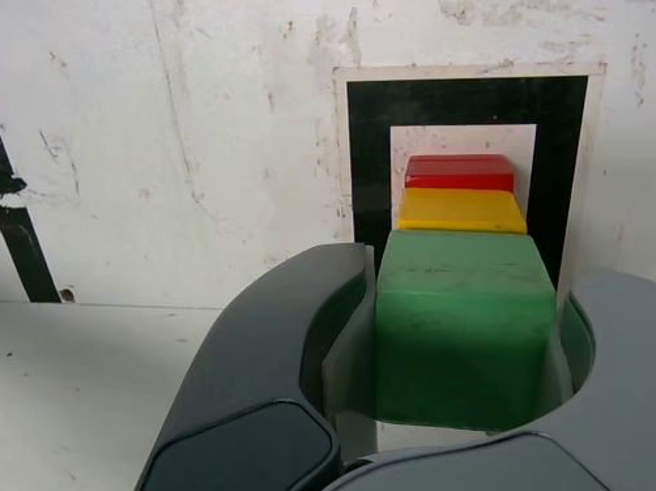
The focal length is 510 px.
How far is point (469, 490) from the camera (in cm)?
6.0
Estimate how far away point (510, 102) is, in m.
0.207
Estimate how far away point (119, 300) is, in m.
0.282
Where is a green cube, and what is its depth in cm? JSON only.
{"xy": [464, 299], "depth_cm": 10.8}
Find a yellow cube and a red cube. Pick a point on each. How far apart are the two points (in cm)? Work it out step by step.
Yellow cube: at (427, 209), depth ~ 15.9 cm
Red cube: at (430, 170), depth ~ 19.4 cm
Gap across the image ~ 2.3 cm
Depth gap = 19.4 - 15.9 = 3.5 cm
Straight-line distance = sqrt(gap across the image**2 + depth gap**2) = sqrt(2.3**2 + 3.5**2) = 4.2 cm
